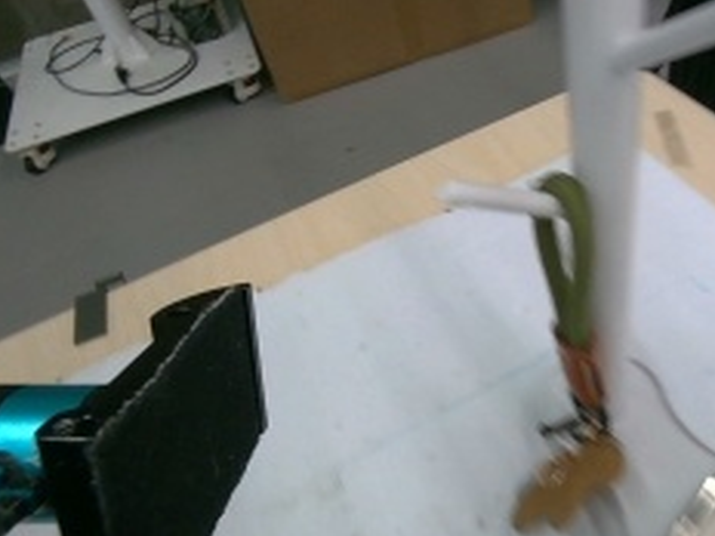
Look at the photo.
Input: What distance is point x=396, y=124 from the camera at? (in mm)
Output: 1723 mm
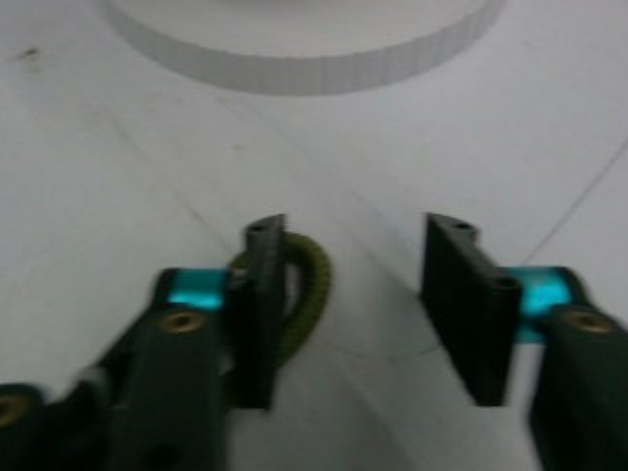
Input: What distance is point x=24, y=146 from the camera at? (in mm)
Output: 130 mm
